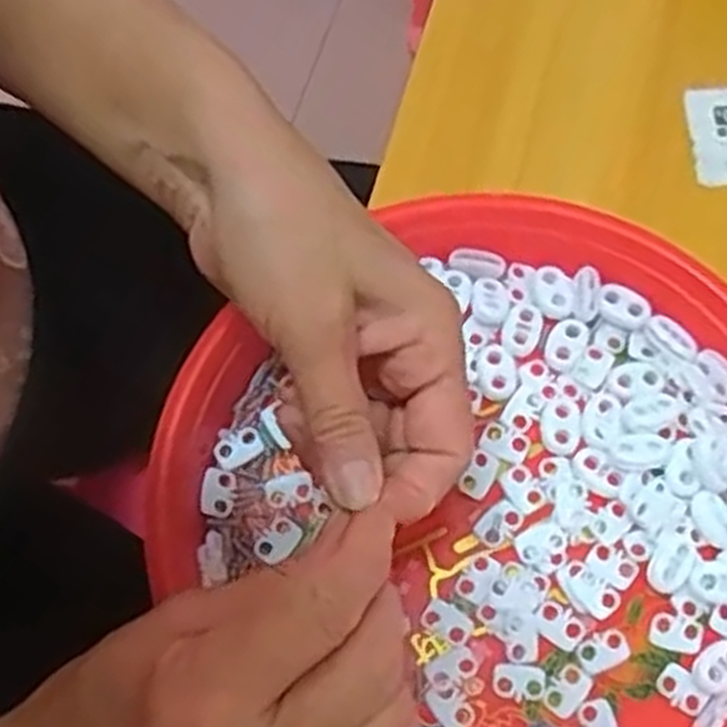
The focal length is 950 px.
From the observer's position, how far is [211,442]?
1.195 ft

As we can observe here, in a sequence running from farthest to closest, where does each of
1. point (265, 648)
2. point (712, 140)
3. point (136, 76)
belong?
1. point (712, 140)
2. point (136, 76)
3. point (265, 648)

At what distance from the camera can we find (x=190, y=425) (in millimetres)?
356

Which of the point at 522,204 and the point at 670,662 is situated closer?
the point at 670,662

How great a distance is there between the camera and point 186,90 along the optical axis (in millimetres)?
301

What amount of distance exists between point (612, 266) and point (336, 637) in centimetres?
20.5

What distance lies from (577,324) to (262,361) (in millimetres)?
124

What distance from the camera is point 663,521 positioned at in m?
0.347

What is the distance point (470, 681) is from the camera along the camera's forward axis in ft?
1.090

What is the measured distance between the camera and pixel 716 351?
14.45 inches

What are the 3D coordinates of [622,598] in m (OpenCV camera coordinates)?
(0.094, 0.085, 0.341)

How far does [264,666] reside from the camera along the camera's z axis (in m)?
0.228

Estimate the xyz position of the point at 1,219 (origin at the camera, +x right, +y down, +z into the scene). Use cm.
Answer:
(-16.1, -6.4, 43.2)

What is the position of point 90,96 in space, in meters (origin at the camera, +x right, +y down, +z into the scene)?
(-0.091, -0.088, 0.327)

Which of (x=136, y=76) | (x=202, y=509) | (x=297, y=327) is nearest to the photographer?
(x=297, y=327)

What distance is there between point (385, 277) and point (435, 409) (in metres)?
0.044

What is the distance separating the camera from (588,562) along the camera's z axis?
34.6 cm

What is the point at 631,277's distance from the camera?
1.241 feet

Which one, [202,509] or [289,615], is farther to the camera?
[202,509]

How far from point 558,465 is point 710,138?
168mm

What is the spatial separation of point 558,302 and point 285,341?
14.4 cm

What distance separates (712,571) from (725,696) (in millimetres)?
44

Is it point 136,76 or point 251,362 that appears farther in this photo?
point 251,362
